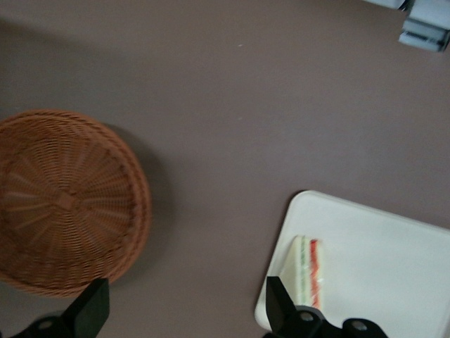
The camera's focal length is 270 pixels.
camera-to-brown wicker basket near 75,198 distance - 457 mm
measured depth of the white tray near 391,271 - 498 mm
